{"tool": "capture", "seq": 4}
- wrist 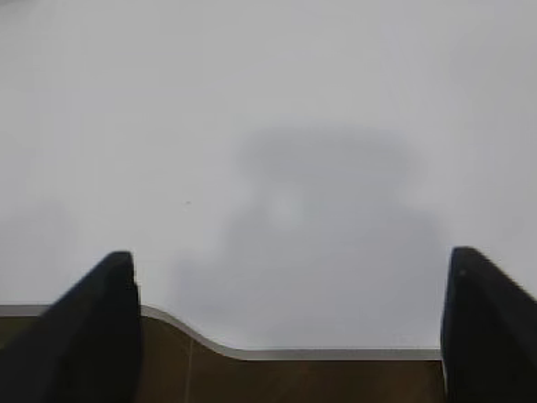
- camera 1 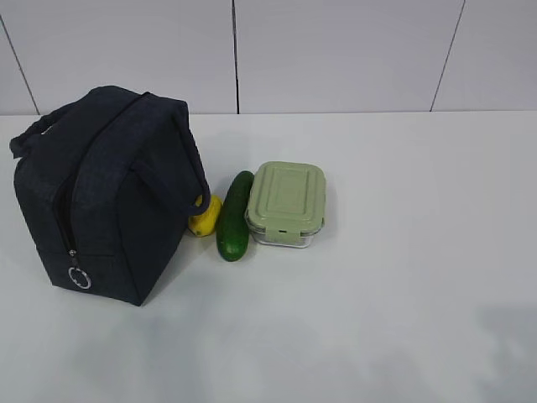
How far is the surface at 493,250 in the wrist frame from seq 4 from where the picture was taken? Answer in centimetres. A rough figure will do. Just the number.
37

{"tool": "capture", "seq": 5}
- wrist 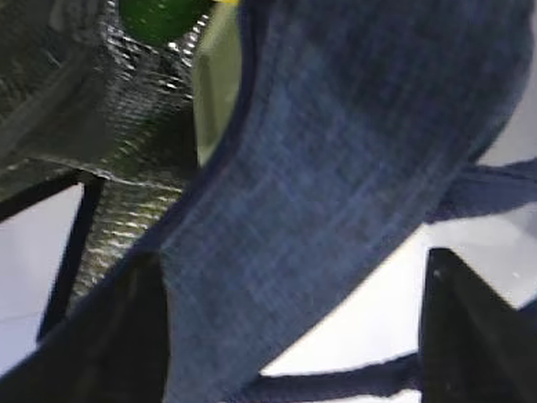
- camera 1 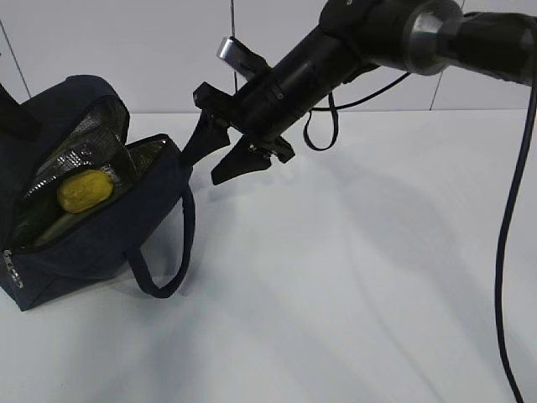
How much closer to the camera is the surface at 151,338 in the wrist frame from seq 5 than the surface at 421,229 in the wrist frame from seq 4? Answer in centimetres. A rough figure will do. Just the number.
26

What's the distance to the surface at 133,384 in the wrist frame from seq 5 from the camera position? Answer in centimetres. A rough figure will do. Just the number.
10

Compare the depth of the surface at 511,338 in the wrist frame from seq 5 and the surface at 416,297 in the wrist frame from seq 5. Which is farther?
surface at 416,297 in the wrist frame from seq 5

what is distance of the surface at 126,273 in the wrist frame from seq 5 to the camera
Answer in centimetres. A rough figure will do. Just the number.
11

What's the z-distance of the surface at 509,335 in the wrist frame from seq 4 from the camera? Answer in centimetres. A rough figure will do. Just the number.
9

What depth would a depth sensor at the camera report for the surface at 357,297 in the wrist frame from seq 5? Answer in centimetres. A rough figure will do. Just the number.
32

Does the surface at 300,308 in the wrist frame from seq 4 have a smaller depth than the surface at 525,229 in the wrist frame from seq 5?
No

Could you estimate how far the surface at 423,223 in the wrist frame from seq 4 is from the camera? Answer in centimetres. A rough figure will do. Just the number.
38

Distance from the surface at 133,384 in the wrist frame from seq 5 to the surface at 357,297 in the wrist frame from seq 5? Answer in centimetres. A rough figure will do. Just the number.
23

